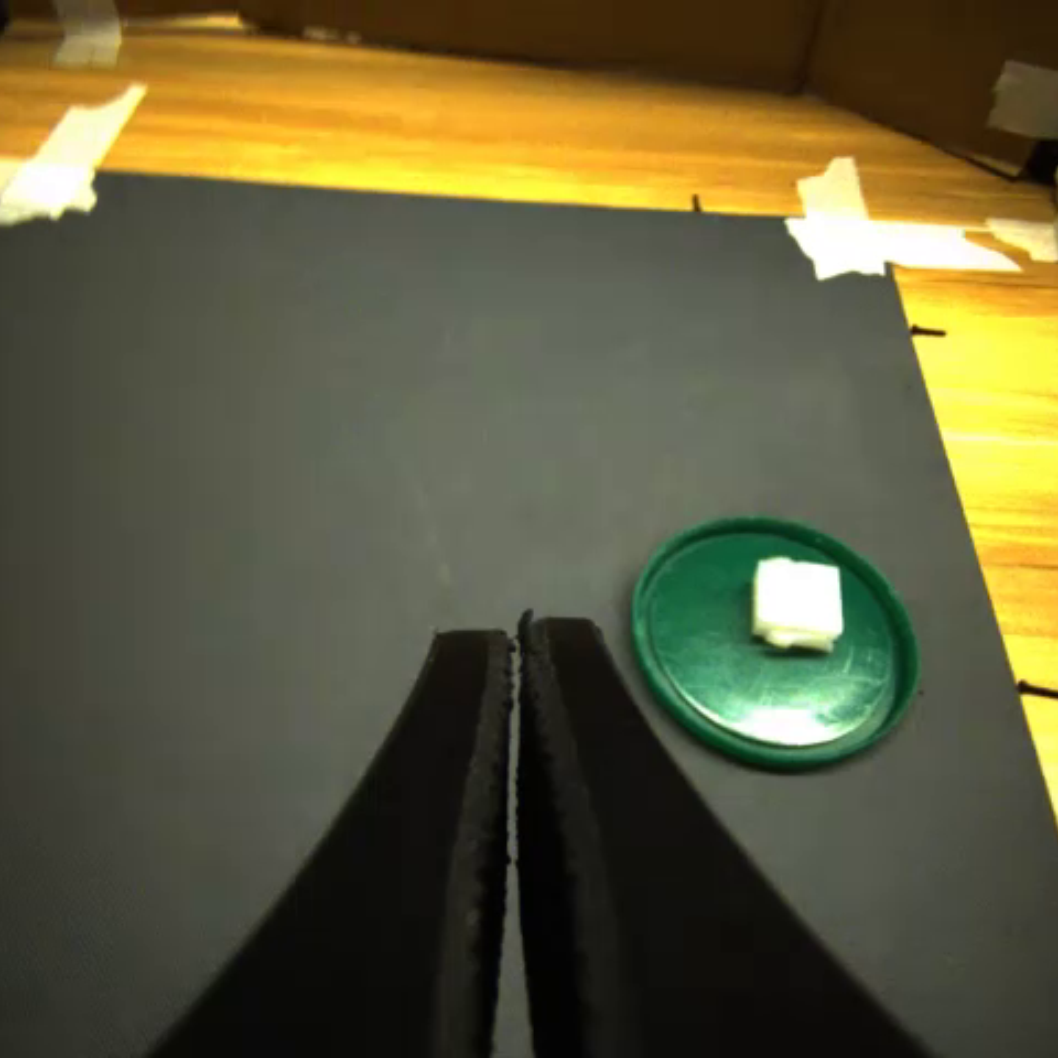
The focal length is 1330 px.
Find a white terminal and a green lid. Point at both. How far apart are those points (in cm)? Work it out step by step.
White terminal: pixel (799, 611), depth: about 33.7 cm
Green lid: pixel (774, 706), depth: about 32.9 cm
Offset across the image: about 2.4 cm
Depth offset = 33.7 - 32.9 = 0.8 cm
Distance = sqrt(offset across the image^2 + depth offset^2) = sqrt(2.4^2 + 0.8^2) = 2.5 cm
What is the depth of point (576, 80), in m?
0.492
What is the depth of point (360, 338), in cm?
40.5
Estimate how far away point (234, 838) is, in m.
0.309
